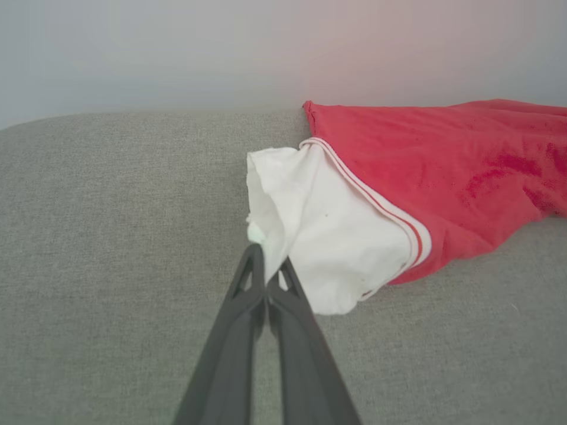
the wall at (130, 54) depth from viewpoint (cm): 33.0
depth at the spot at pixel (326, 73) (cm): 38.8
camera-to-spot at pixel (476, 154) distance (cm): 24.6
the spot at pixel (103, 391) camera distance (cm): 16.4
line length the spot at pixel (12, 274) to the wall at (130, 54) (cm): 27.4
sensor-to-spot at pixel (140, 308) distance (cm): 18.5
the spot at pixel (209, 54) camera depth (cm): 34.3
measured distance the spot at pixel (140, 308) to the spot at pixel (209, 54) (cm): 30.2
